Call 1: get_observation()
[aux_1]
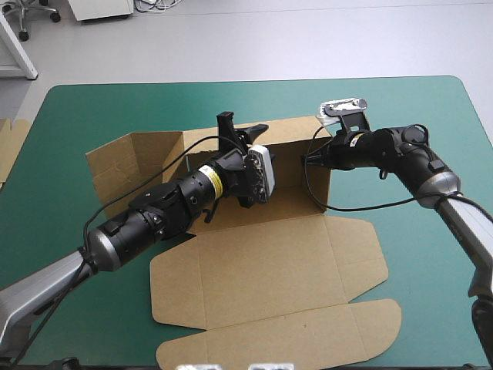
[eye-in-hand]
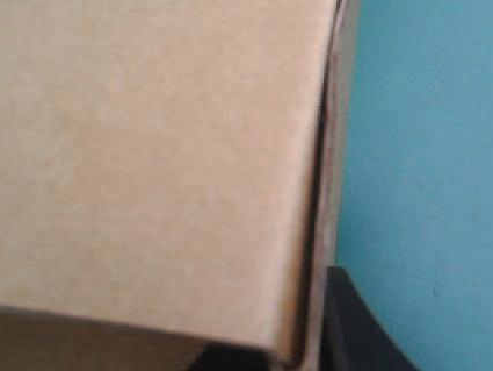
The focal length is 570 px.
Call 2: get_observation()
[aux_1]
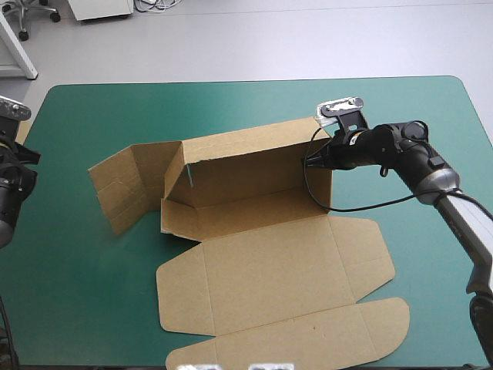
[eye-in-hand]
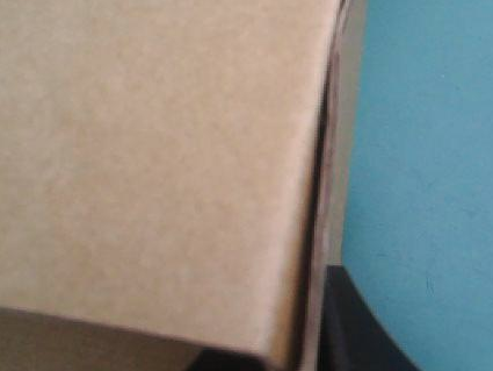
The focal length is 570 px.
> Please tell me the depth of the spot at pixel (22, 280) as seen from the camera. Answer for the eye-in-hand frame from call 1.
Estimated at 2.8 inches.
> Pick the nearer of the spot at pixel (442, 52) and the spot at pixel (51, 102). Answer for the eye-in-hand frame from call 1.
The spot at pixel (51, 102) is in front.
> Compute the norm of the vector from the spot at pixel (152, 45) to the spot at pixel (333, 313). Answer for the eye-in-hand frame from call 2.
My estimate is 2.1 inches.
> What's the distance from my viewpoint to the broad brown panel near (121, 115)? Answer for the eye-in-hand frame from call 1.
The broad brown panel near (121, 115) sits about 3.2 inches away.
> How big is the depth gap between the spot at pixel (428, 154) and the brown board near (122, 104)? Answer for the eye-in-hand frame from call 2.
Something like 6.9 inches.
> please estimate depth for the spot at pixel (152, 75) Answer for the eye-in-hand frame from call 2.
3.3 inches, roughly.
